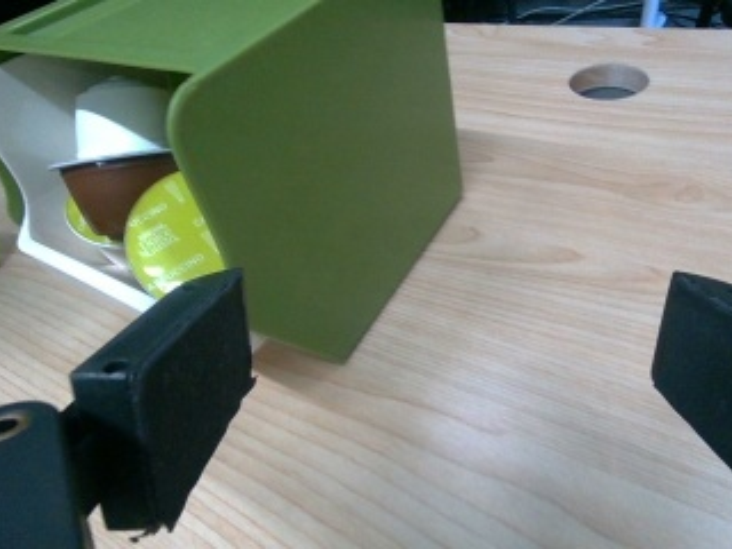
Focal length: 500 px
does the spot at <401, 431> sit further than 100 mm away from the lens
Return a boolean.
Answer: True
closer to camera: the spot at <234, 124> or the spot at <383, 145>?
Answer: The spot at <234, 124>.
Taking depth into account, what's the distance between the spot at <186, 323> and the spot at <348, 344> (mm)?
Answer: 137 mm.
Need depth of the spot at <186, 323> from the camera. Give it in mm.
Answer: 74 mm.
Estimate the camera's range to the spot at <538, 479>. Give it in mm.
Answer: 160 mm.
Please compute the straight-line distance between the spot at <383, 145> and the spot at <401, 431>. Give it in mm.
Answer: 109 mm.
For this image, is the camera closer to the spot at <627, 419> or not, when compared with the spot at <348, 344>? Return a boolean.
Answer: True
Let me check the distance from the spot at <538, 479> to the spot at <234, 124>. Give it in mm.
Answer: 144 mm.
